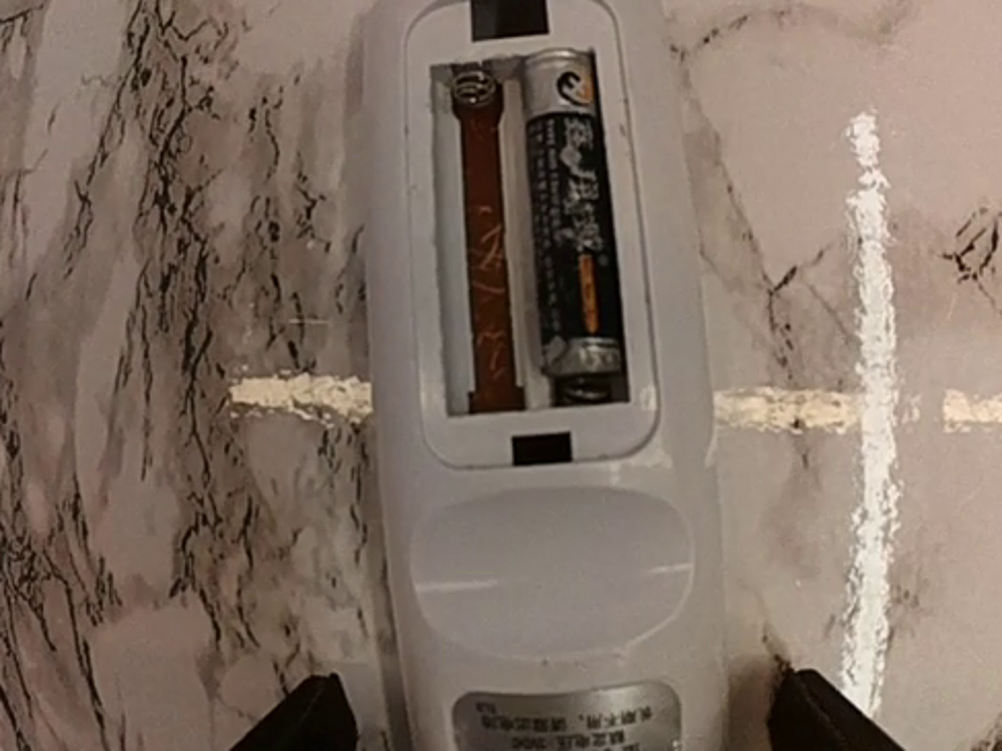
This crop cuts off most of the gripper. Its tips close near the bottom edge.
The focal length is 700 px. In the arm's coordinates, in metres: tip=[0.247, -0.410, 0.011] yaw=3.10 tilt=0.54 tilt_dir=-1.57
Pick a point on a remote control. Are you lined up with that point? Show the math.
Remote control: pixel (542, 566)
Spot straight below the gripper: (561, 715)
Gap right in the image ≈ -0.001 m
Gap up in the image ≈ 0.027 m
Image right, in the arm's axes = (cos(yaw), sin(yaw)) = (cos(3.10), sin(3.10)) = (-0.999, 0.042)
Image up, in the arm's axes = (-sin(yaw), cos(yaw)) = (-0.042, -0.999)
Move = gap right × image right + gap up × image up = -0.001 × (-0.999, 0.042) + 0.027 × (-0.042, -0.999) = (0.000, -0.027) m
Target = tip + move = (0.247, -0.410) + (0.000, -0.027) = (0.247, -0.437) m
Distance to move = √(0.000² + (-0.027)²) = 0.027 m
Lined up (within 0.02 m)? 0.027 ≥ 0.02, so no
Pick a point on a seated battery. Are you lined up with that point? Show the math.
Seated battery: pixel (573, 227)
Spot straight below the gripper: (561, 715)
Gap right in the image ≈ 0.003 m
Gap up in the image ≈ 0.067 m
Image right, in the arm's axes = (cos(yaw), sin(yaw)) = (cos(3.10), sin(3.10)) = (-0.999, 0.042)
Image up, in the arm's axes = (-sin(yaw), cos(yaw)) = (-0.042, -0.999)
Move = gap right × image right + gap up × image up = 0.003 × (-0.999, 0.042) + 0.067 × (-0.042, -0.999) = (-0.006, -0.067) m
Target = tip + move = (0.247, -0.410) + (-0.006, -0.067) = (0.241, -0.477) m
Distance to move = √((-0.006)² + (-0.067)²) = 0.067 m
Lined up (within 0.02 m)? 0.067 ≥ 0.02, so no
